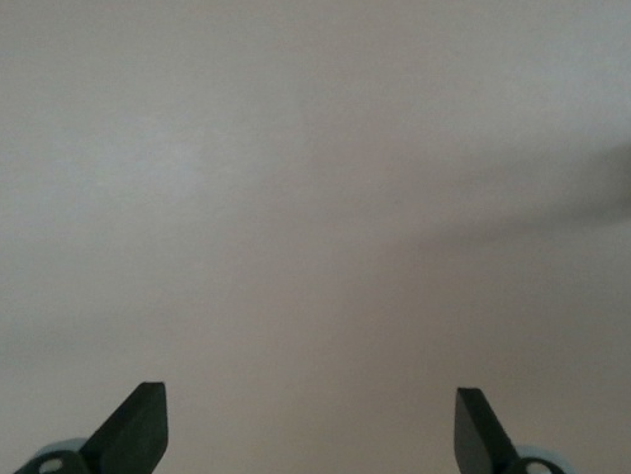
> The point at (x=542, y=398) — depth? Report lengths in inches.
It's 21.8 in away.
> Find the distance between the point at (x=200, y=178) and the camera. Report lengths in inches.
It's about 21.1 in away.
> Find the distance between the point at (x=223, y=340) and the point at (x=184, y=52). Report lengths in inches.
Looks like 12.4 in.
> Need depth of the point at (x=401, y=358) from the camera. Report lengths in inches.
The depth is 21.8 in.
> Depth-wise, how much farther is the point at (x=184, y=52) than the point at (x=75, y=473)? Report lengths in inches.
The gap is 16.2 in.
